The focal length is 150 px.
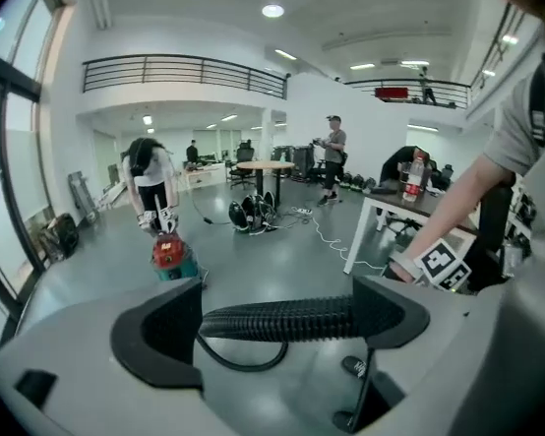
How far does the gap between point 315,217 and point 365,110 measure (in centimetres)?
319.6

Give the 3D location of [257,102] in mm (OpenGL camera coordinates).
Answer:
(-521, 3691, -3968)

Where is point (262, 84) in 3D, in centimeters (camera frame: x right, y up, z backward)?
(-39.1, 452.6, -390.4)

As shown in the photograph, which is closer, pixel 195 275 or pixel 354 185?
pixel 195 275

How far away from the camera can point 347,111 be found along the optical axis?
314.1 centimetres

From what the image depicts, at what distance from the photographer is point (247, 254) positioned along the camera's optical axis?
60.94 inches

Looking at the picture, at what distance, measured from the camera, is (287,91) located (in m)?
4.353

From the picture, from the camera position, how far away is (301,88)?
3.866 metres

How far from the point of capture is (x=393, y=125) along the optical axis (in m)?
2.481

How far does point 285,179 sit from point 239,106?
2.829 meters

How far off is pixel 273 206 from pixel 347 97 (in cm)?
374.6

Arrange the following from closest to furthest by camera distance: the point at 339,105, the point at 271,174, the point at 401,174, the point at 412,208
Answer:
1. the point at 412,208
2. the point at 401,174
3. the point at 339,105
4. the point at 271,174

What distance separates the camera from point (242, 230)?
73.26 inches

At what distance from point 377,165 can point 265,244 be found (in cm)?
345.9

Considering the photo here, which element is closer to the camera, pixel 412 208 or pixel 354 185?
pixel 412 208

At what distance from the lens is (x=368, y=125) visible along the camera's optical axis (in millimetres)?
2908

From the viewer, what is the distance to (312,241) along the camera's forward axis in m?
1.713
